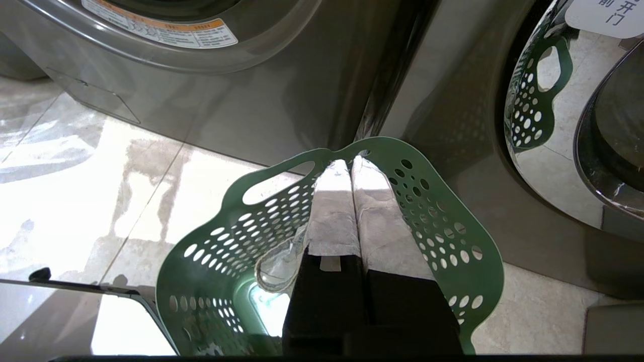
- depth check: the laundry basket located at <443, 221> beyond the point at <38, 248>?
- No.
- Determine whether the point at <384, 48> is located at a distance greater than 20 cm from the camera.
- Yes.
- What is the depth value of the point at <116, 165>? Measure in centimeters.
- 70.8 cm.
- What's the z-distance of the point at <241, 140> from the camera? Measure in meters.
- 0.648 m.
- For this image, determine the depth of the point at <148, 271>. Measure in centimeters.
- 63.7 cm.
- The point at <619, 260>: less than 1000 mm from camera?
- Yes.
